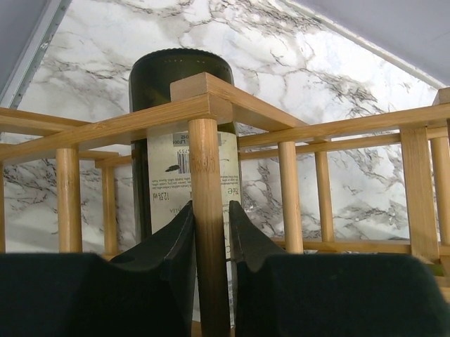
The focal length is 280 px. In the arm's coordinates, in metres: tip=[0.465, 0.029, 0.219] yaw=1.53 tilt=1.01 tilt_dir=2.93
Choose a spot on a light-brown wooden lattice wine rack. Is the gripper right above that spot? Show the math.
Light-brown wooden lattice wine rack: pixel (205, 102)
Where the gripper would land: (214, 206)
Offset right in the picture ≈ -0.011 m
Offset up in the picture ≈ 0.047 m
Picture right, in the arm's axes = (cos(yaw), sin(yaw)) = (cos(1.53), sin(1.53)) = (0.041, 0.999)
Picture up, in the arm's axes = (-sin(yaw), cos(yaw)) = (-0.999, 0.041)
Move = offset right × picture right + offset up × picture up = -0.011 × (0.041, 0.999) + 0.047 × (-0.999, 0.041) = (-0.047, -0.009) m
New position = tip + move = (0.465, 0.029) + (-0.047, -0.009) = (0.418, 0.020) m
Distance to move = √((-0.047)² + (-0.009)²) = 0.048 m
Lined up (within 0.02 m)? 0.048 ≥ 0.02, so no
